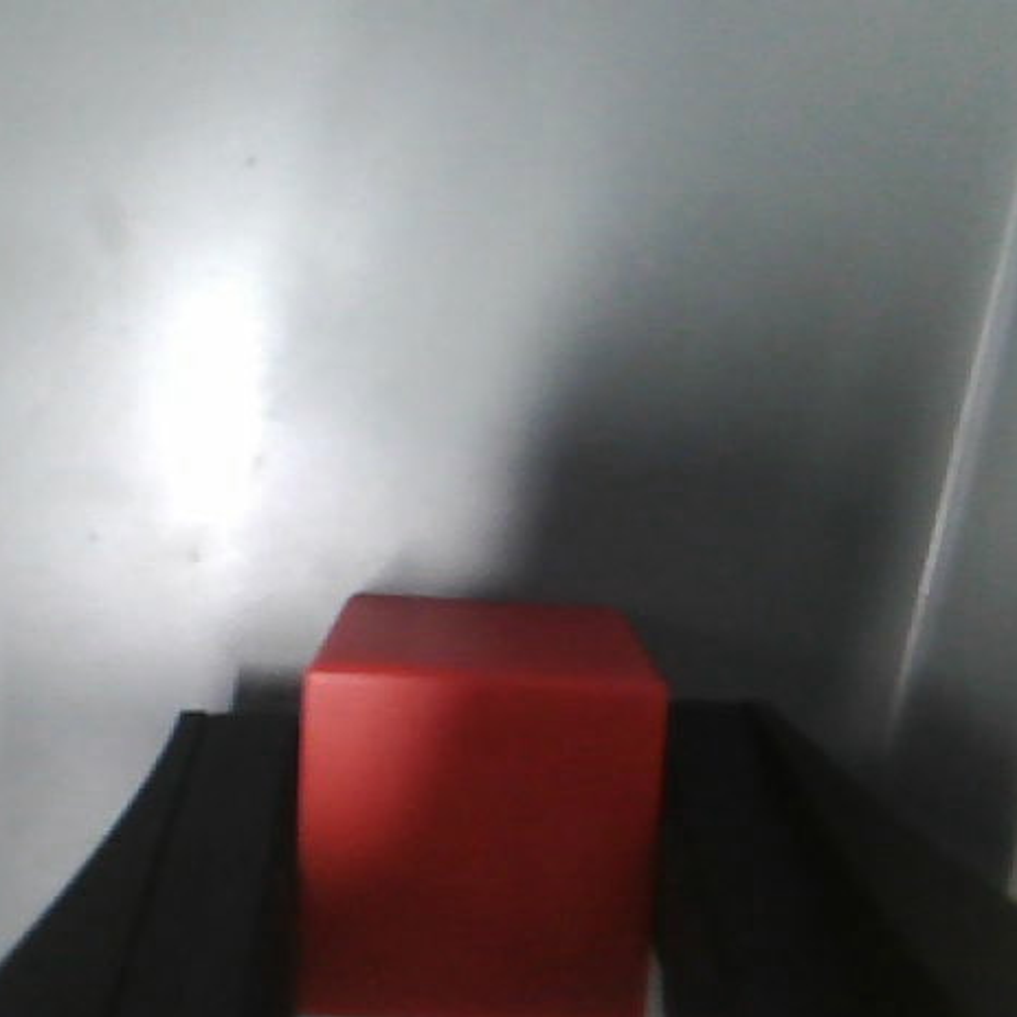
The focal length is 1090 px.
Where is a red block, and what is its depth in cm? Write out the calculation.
Position in the image: (484, 736)
Opposite edges: (300, 803), (656, 820)
Apparent span = sqrt((656 - 300)**2 + (820 - 803)**2) = 356 px
Actual span ~ 3.4 cm
Depth = focal length * actual span / apparent span = 1090 * 3.4 / 356 = 10.4 cm
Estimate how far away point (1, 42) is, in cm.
13.8
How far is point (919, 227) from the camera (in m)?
0.138
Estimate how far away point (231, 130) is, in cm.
13.8
